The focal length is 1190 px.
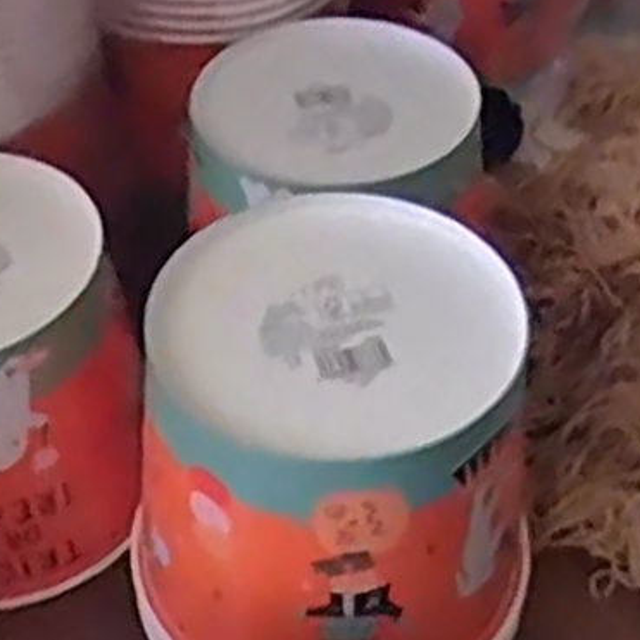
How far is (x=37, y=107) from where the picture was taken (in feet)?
1.668

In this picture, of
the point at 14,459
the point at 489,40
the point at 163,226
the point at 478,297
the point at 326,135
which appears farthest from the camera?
the point at 489,40

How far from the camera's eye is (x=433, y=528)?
15.72 inches

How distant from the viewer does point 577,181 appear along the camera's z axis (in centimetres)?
62.0

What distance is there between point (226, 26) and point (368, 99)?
0.278ft

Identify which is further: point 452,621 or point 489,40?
point 489,40

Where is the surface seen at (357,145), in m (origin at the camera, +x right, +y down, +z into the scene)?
(0.017, -0.078, 0.537)

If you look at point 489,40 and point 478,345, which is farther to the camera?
point 489,40

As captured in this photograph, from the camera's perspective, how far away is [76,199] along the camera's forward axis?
0.493 meters

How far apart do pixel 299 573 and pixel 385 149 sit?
211mm

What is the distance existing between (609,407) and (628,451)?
0.022 meters

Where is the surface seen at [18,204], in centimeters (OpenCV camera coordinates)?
(-12.7, -4.8, 49.5)

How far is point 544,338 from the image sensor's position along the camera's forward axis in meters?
0.593

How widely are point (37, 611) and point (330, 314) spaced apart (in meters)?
0.204

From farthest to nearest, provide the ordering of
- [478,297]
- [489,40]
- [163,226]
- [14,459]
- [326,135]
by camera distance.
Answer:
[489,40]
[163,226]
[326,135]
[14,459]
[478,297]

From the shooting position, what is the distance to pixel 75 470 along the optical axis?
0.482 metres

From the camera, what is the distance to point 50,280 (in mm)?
464

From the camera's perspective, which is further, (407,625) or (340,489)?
(407,625)

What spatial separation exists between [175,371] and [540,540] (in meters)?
0.210

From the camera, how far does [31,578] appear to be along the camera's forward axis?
507mm

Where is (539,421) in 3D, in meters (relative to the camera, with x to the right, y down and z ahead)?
(0.104, 0.048, 0.571)

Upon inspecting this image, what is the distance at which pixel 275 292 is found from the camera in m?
0.433

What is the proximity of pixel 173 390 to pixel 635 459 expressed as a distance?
0.239m
